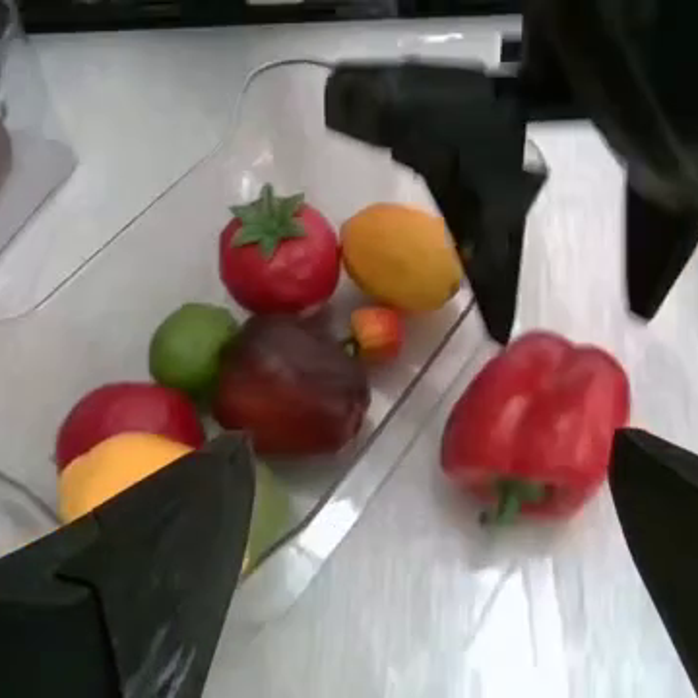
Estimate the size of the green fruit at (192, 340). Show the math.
Real span ≈ 4.5 cm
Endpoints: (175, 386), (207, 302)
Span in pixels = √((207 - 175)² + (386 - 302)²) = 90 px
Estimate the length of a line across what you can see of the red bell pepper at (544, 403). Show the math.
Real span ≈ 8.2 cm
Endpoints: (502, 512), (569, 340)
Span in pixels = √((569 - 502)² + (512 - 340)²) = 185 px
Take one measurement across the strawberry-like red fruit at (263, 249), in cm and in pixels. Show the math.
Real span ≈ 6.1 cm
Endpoints: (220, 249), (338, 249)
Span in pixels = 338 - 220 = 118 px
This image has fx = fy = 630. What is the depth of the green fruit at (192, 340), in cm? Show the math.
Depth = focal length × real span / span in pixels = 630 × 4.5 / 90 = 31.5 cm
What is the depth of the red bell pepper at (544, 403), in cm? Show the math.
Depth = focal length × real span / span in pixels = 630 × 8.2 / 185 = 27.9 cm
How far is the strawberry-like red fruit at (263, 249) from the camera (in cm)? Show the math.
Depth = focal length × real span / span in pixels = 630 × 6.1 / 118 = 32.6 cm
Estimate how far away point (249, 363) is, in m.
0.287
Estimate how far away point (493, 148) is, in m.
0.174
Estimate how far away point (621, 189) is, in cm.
41.8
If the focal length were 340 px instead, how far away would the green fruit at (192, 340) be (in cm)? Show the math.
Depth = focal length × real span / span in pixels = 340 × 4.5 / 90 = 17.0 cm
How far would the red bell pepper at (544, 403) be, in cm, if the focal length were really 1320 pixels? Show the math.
Depth = focal length × real span / span in pixels = 1320 × 8.2 / 185 = 58.5 cm
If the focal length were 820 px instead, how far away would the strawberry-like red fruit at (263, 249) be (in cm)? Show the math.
Depth = focal length × real span / span in pixels = 820 × 6.1 / 118 = 42.4 cm
